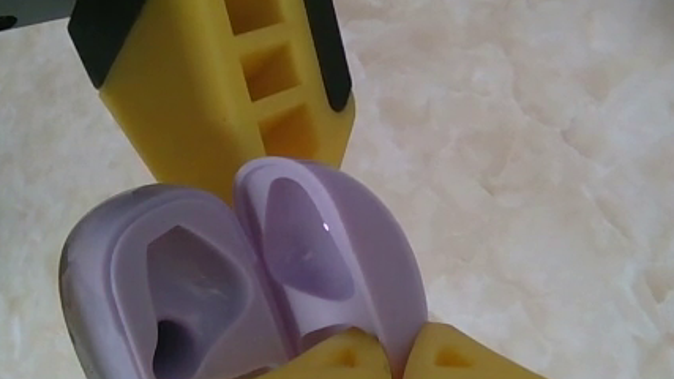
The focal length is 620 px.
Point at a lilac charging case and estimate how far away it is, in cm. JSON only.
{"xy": [191, 296], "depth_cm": 8.8}
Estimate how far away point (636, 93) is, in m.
0.290
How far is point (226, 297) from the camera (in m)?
0.091
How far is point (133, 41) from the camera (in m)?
0.111
